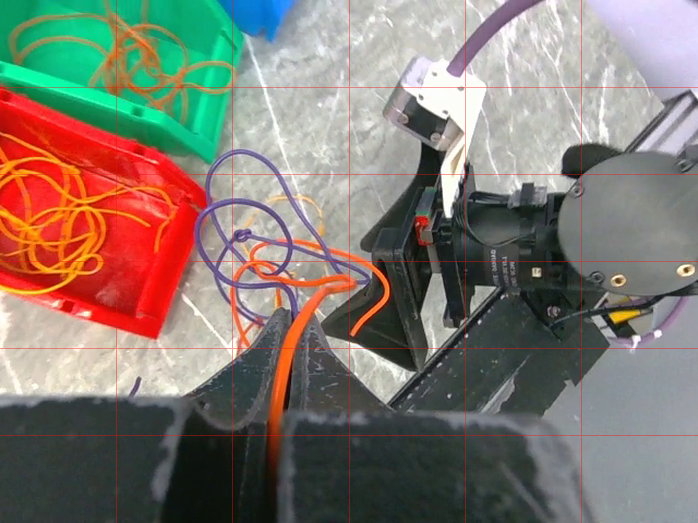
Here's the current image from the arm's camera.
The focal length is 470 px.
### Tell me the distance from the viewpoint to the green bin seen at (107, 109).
0.309 meters

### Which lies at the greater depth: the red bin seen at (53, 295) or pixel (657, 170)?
The red bin seen at (53, 295)

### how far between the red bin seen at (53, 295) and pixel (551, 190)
0.487 meters

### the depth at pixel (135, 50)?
0.389 meters

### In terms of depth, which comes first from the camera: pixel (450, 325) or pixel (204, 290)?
Pixel (450, 325)

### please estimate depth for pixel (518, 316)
0.486 meters

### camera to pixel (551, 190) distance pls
0.532 meters

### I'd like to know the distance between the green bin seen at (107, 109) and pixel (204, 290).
0.155 meters

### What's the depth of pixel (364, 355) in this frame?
0.424 meters

